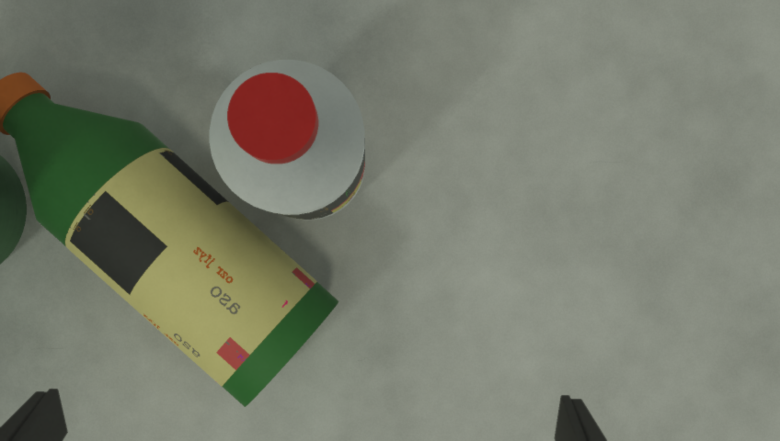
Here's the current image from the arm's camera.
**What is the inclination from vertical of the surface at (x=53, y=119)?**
approx. 49°

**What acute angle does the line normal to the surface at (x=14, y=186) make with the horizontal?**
approx. 7°

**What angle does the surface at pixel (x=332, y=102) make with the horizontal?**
approx. 58°

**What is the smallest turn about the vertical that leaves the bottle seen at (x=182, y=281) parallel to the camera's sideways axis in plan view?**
approx. 42°

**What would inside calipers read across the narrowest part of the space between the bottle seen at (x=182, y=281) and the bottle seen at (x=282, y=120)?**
approx. 1.1 cm

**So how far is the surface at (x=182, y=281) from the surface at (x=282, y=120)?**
approx. 11.2 cm

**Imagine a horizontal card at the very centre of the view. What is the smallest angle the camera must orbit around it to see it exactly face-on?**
approx. 3°

